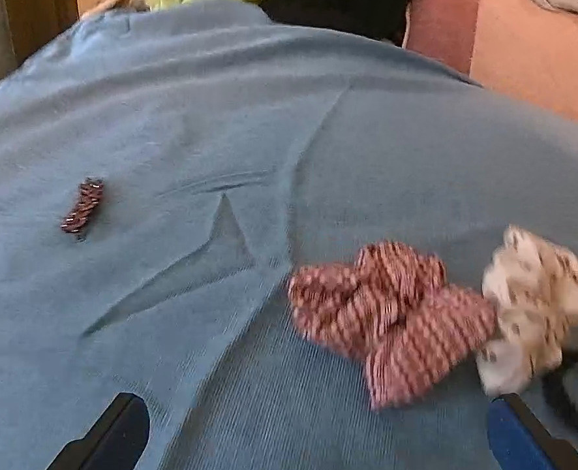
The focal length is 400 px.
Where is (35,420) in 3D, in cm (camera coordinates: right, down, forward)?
(-11.9, 8.0, 14.3)

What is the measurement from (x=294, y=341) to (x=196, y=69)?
0.35 metres

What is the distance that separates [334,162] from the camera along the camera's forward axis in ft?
1.02

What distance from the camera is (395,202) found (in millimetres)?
277

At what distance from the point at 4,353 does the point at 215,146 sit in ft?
0.71

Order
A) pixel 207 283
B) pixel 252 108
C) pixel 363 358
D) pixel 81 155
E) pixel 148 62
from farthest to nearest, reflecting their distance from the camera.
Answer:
1. pixel 148 62
2. pixel 252 108
3. pixel 81 155
4. pixel 207 283
5. pixel 363 358

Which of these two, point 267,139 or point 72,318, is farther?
point 267,139

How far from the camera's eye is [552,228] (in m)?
0.27

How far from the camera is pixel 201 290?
206 mm

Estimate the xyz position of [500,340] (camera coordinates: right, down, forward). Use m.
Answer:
(0.088, 0.043, 0.147)

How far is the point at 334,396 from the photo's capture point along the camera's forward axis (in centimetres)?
16.5

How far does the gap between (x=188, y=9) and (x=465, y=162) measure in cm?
46.3

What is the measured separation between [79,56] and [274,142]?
0.38 m

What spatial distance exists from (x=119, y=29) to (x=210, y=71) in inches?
9.92

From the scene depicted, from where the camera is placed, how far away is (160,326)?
187 millimetres

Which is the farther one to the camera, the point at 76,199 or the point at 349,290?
the point at 76,199

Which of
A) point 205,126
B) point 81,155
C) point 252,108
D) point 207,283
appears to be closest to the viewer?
point 207,283

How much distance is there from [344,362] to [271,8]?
0.60 m

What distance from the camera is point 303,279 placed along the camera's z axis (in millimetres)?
186

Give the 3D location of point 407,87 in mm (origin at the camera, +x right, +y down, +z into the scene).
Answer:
(141, -185, 456)

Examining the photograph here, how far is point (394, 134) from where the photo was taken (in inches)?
14.01

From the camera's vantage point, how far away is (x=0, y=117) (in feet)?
1.12
